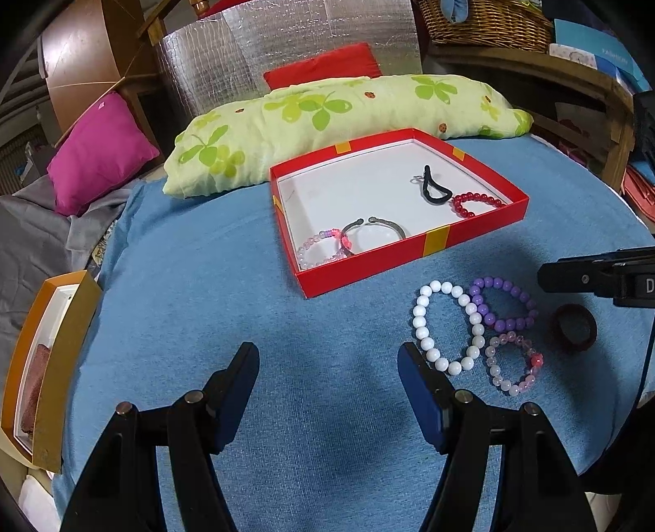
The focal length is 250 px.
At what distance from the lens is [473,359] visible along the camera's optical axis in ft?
0.45

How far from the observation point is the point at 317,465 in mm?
117

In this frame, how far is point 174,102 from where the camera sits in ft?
2.39

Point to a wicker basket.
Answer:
(487, 18)

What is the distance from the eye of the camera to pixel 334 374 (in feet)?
0.52

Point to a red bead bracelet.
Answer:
[475,201]

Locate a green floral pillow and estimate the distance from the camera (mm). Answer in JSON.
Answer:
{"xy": [335, 121], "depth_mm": 355}

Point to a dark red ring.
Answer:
(573, 328)

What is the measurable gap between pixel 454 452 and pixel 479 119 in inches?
19.98

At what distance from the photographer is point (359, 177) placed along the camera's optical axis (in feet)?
1.05

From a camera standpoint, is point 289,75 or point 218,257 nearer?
point 218,257

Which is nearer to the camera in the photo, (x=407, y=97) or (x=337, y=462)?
(x=337, y=462)

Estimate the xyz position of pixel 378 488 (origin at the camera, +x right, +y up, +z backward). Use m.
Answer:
(0.030, -0.126, -0.102)

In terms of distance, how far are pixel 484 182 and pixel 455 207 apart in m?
0.07

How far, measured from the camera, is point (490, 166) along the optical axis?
302 mm

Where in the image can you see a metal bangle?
(374, 228)

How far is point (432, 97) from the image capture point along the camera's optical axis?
0.34m

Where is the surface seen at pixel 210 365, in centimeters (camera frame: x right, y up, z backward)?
(-9.5, -7.9, -17.8)

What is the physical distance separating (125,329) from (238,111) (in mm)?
406

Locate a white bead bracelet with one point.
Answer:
(446, 328)

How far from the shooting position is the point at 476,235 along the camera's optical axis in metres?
0.21

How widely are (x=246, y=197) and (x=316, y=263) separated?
0.21 meters

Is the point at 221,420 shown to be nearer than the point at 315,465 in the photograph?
Yes
